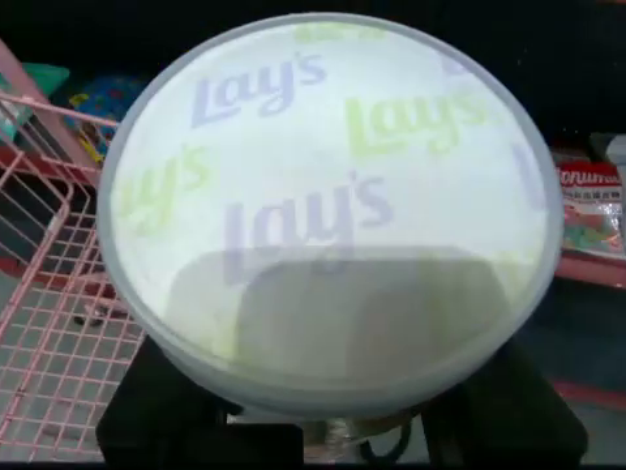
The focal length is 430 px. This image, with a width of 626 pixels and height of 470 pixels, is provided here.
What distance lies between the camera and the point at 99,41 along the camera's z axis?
0.818 meters

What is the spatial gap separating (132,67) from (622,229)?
0.956 m

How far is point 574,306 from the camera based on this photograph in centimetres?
111.9

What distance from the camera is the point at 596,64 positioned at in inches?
29.83

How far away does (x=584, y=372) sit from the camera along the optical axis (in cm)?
104.3

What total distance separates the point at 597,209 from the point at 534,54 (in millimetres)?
284

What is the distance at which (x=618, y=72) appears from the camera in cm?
76.5

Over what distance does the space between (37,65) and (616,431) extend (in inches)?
60.02

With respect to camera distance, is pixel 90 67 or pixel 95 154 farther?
pixel 90 67

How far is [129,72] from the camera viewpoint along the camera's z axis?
85.4 centimetres

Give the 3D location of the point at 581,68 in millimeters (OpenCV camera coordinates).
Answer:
(463, -288, 766)

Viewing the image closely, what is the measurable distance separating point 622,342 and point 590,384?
15.3cm

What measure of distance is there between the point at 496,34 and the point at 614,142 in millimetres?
279

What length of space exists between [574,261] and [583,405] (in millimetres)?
558

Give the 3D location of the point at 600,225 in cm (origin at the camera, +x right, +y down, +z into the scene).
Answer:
(46.1, -1.5, 70.9)

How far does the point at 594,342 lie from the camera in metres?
1.082

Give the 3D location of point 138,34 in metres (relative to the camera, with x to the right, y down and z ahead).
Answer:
(-0.339, -0.389, 0.800)

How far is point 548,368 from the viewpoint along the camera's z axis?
1.034 meters

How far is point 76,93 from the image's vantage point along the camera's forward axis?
78.5 centimetres
